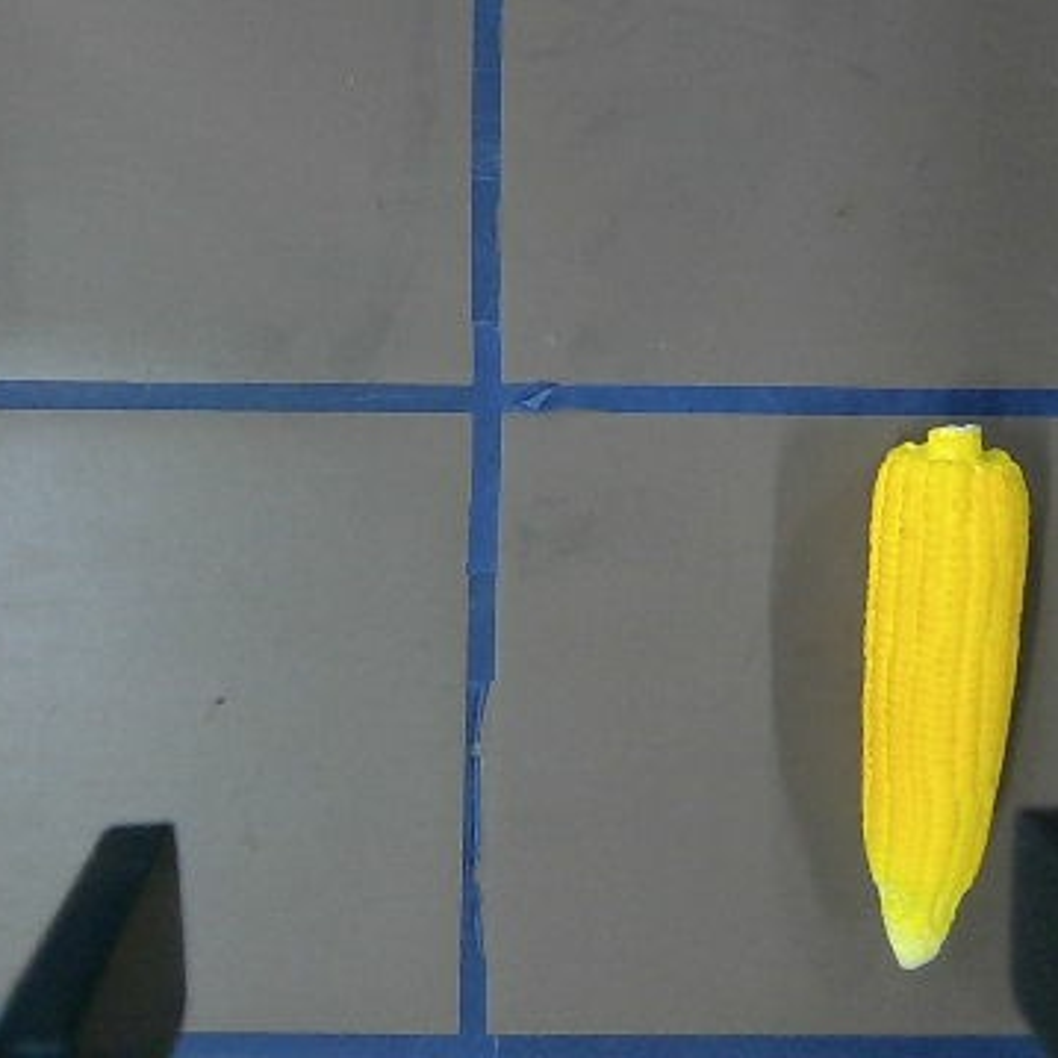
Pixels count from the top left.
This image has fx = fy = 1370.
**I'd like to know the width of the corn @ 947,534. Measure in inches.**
2 inches

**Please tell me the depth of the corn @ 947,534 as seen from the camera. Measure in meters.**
0.44 meters

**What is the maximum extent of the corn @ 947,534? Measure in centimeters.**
19 centimeters

